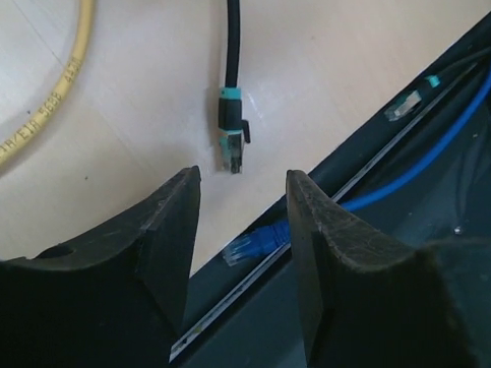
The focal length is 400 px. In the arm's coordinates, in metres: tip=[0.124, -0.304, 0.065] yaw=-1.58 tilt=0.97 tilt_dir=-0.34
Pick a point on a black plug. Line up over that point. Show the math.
Black plug: at (231, 133)
Going straight down, the gripper lands at: (199, 166)
Offset right in the image ≈ 0.014 m
Offset up in the image ≈ 0.016 m
Image right, in the arm's axes = (cos(yaw), sin(yaw)) = (cos(-1.58), sin(-1.58)) = (-0.009, -1.000)
Image up, in the arm's axes = (-sin(yaw), cos(yaw)) = (1.000, -0.009)
Move = offset right × image right + offset up × image up = 0.014 × (-0.009, -1.000) + 0.016 × (1.000, -0.009) = (0.016, -0.014) m
Target = tip + move = (0.124, -0.304) + (0.016, -0.014) = (0.140, -0.318) m
Length of the move = √(0.016² + (-0.014)²) = 0.021 m
Lined up before the move (within 0.02 m)? 0.021 ≥ 0.02, so no
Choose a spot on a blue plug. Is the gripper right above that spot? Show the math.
Blue plug: at (254, 242)
Going straight down, the gripper lands at: (199, 166)
Offset right in the image ≈ 0.032 m
Offset up in the image ≈ -0.044 m
Image right, in the arm's axes = (cos(yaw), sin(yaw)) = (cos(-1.58), sin(-1.58)) = (-0.009, -1.000)
Image up, in the arm's axes = (-sin(yaw), cos(yaw)) = (1.000, -0.009)
Move = offset right × image right + offset up × image up = 0.032 × (-0.009, -1.000) + (-0.044) × (1.000, -0.009) = (-0.044, -0.032) m
Target = tip + move = (0.124, -0.304) + (-0.044, -0.032) = (0.080, -0.336) m
Length of the move = √((-0.044)² + (-0.032)²) = 0.054 m
Lined up (within 0.02 m)? 0.054 ≥ 0.02, so no
